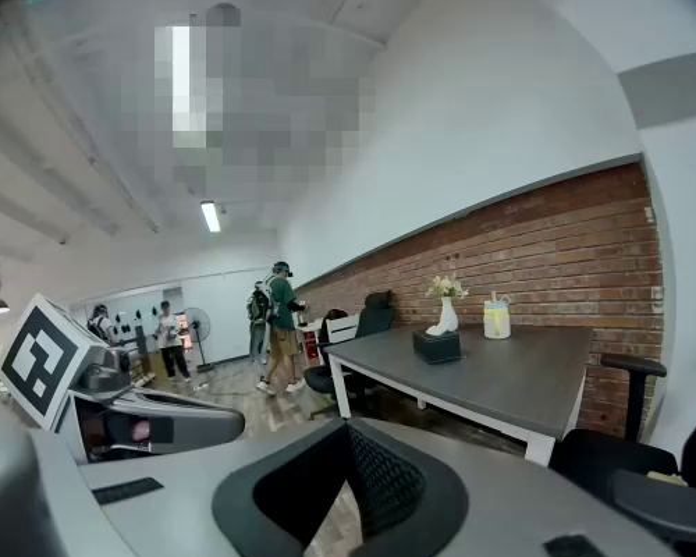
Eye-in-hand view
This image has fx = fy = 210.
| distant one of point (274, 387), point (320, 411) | Point (274, 387) |
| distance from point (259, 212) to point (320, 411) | 3.70 m |
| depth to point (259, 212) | 3.95 m |
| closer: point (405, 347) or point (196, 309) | Point (405, 347) |
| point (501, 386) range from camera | 0.43 m |
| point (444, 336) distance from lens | 0.70 m |
